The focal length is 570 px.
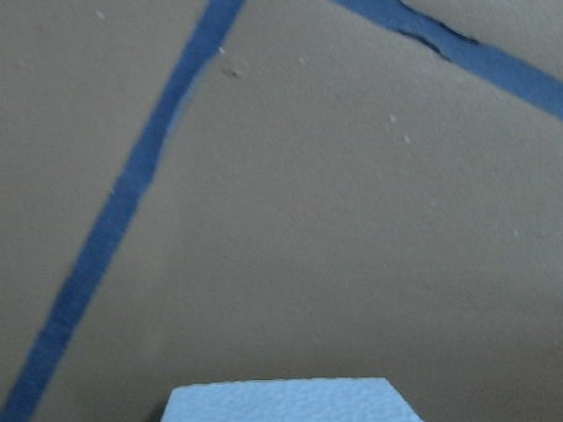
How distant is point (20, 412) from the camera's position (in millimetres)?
167

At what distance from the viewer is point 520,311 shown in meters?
0.175

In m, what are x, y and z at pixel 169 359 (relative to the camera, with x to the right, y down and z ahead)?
(-0.034, 0.045, 0.169)

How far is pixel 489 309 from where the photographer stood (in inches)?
6.86

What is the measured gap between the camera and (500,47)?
0.574 ft

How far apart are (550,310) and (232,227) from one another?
9.7 centimetres

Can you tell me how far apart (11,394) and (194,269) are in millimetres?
68

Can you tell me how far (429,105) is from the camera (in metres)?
0.174

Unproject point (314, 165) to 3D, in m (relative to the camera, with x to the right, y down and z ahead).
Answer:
(0.010, -0.013, 0.172)

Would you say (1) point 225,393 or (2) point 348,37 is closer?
(1) point 225,393

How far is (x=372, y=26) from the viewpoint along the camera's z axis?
17.3cm

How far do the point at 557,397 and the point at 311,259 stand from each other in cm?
8.4

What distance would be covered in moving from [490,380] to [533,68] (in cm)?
9.3

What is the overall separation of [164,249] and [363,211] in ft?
0.199

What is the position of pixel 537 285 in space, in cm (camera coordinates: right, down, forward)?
(7.6, 2.2, 17.5)

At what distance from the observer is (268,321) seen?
17.1cm

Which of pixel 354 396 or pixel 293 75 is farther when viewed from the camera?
pixel 293 75

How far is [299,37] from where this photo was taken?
0.172m

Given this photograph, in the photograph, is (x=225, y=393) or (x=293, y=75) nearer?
(x=225, y=393)

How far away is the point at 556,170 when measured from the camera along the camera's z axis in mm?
175

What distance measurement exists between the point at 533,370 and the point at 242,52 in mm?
129
